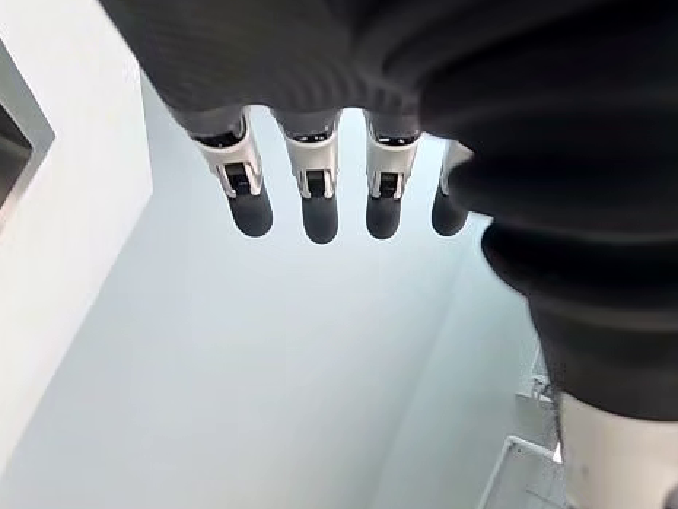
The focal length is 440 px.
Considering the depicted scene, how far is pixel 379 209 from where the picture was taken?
7.78 inches

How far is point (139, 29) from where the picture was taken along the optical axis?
85 mm

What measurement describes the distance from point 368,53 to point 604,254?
0.154 feet

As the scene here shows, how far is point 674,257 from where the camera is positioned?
0.181 feet

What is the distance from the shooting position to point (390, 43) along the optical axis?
0.067 m

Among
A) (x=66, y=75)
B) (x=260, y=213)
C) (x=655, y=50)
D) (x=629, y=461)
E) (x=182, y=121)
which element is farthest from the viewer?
(x=66, y=75)

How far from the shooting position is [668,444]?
0.065m

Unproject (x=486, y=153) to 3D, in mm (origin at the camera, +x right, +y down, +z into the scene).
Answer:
(23, -16, 67)

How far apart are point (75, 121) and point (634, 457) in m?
0.630

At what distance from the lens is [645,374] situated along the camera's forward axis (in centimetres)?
6.1

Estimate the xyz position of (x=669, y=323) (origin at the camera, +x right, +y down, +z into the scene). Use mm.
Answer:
(46, 9, 56)

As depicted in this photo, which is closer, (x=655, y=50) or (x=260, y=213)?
(x=655, y=50)

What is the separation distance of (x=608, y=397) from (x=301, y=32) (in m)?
0.078

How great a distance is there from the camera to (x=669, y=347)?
58 mm

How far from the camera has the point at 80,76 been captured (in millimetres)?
527

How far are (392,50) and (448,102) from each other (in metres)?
0.011

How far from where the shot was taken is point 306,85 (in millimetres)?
89

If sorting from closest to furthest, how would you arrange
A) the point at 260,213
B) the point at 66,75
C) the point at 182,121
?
the point at 182,121
the point at 260,213
the point at 66,75

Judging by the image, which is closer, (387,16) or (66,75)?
(387,16)

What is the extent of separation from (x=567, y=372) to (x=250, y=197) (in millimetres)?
116

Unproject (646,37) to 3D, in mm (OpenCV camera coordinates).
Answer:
(36, -25, 49)

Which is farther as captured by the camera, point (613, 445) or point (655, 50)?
point (613, 445)
